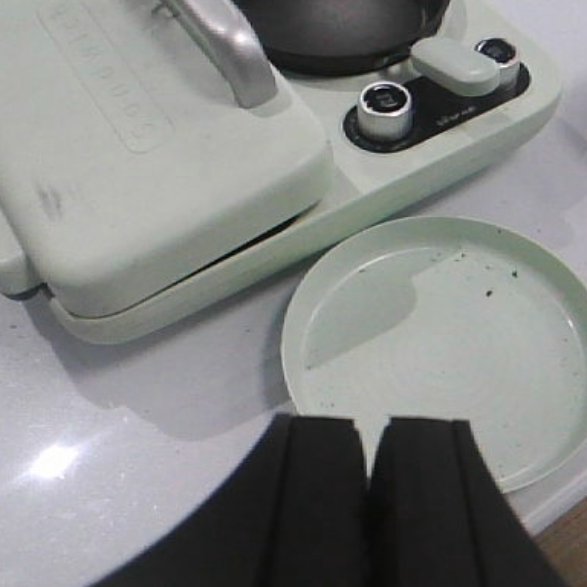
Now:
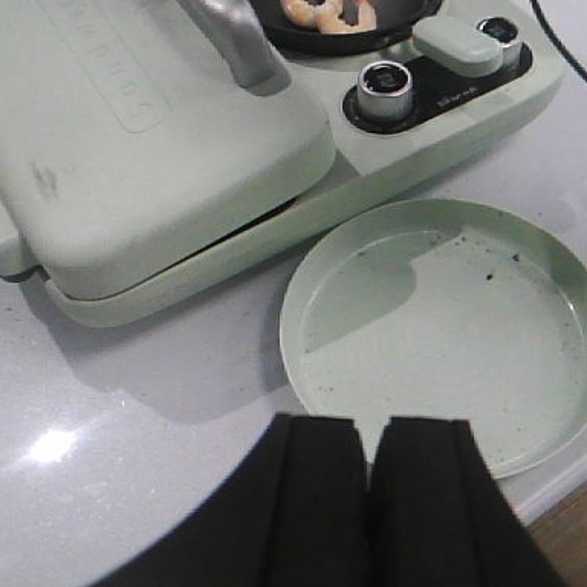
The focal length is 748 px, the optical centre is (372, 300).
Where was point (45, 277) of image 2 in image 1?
[49, 295]
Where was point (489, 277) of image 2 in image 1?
[489, 293]
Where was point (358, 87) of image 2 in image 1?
[358, 107]
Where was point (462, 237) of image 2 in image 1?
[462, 254]
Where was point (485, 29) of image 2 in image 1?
[483, 50]
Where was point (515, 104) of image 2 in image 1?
[514, 123]
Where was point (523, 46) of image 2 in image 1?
[521, 66]
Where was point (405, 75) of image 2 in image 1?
[405, 95]
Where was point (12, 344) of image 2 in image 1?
[16, 362]
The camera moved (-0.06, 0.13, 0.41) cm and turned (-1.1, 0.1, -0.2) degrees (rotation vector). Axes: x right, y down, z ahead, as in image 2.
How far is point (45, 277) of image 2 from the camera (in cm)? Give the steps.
In image 1: (49, 295)
Lens distortion: small
Without the rotation = (49, 295) rotated by (1.1, -0.1, 0.2) degrees = (47, 279)
Disparity in x = 47 - 45 = 2 px, too small to triangulate
Estimated depth ~ 38.2 cm
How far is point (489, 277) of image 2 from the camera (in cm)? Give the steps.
In image 1: (489, 293)
Lens distortion: small
Without the rotation = (489, 293) rotated by (1.1, -0.1, 0.2) degrees = (488, 279)
Disparity in y = 279 - 277 = 2 px, too small to triangulate
Estimated depth ~ 45.5 cm
